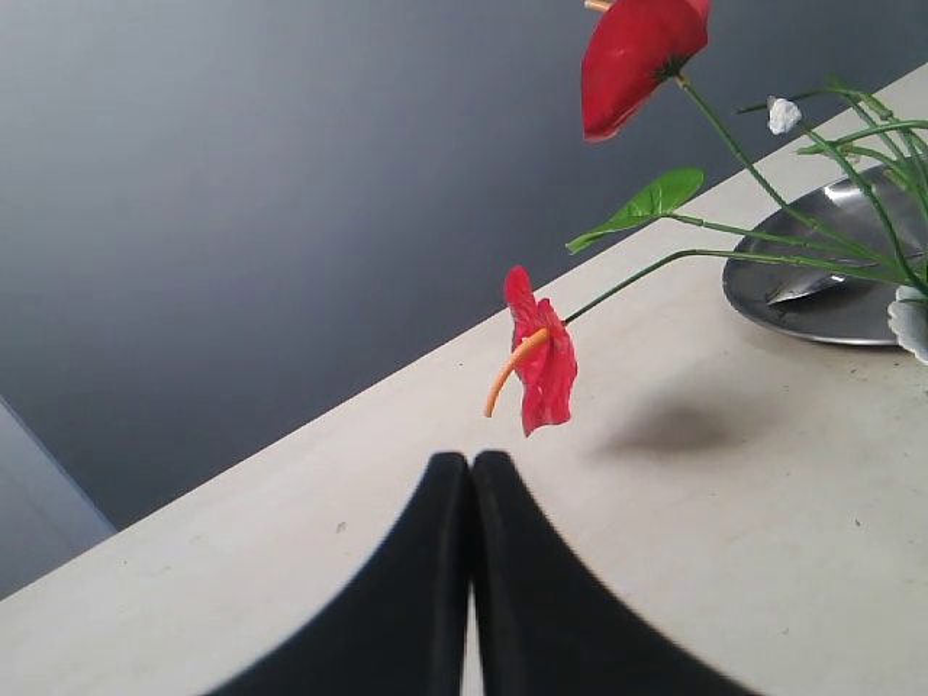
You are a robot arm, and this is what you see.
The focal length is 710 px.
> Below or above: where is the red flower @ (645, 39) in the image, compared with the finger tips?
above
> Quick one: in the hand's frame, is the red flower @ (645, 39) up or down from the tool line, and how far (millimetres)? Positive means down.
-75
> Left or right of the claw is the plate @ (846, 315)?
right
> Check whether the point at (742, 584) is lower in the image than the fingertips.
yes
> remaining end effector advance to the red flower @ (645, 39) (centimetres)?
29.8
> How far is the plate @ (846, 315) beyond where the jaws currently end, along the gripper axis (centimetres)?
34.7
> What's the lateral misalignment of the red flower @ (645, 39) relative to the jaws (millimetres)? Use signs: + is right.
94
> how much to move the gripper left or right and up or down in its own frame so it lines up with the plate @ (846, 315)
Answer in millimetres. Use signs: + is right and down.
(253, 95)
